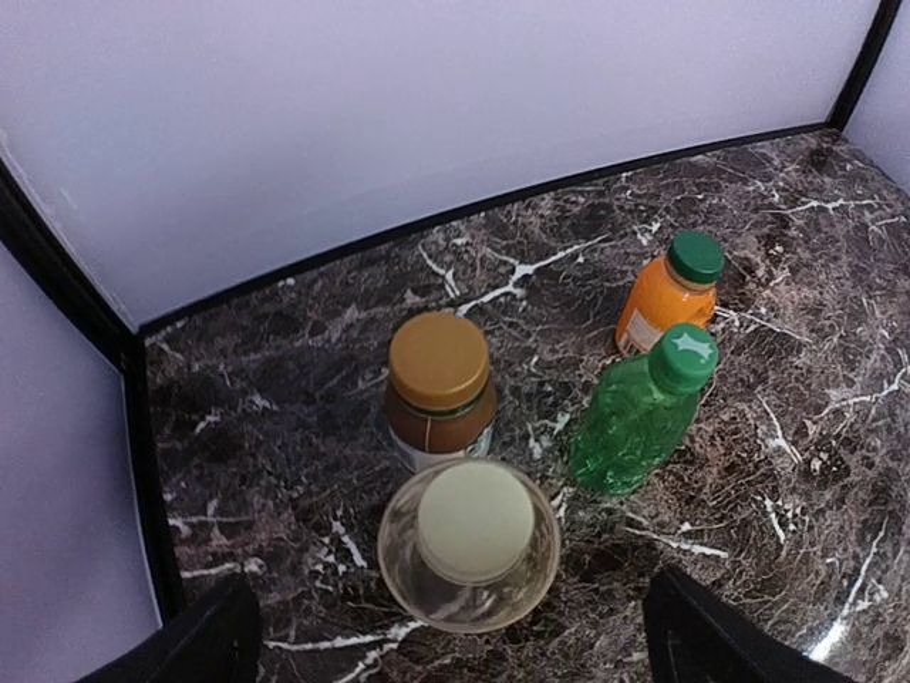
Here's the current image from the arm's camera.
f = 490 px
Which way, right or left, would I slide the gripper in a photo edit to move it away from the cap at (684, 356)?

Left.

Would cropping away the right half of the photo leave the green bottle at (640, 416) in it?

No.

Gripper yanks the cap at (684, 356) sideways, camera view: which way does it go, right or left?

Left.

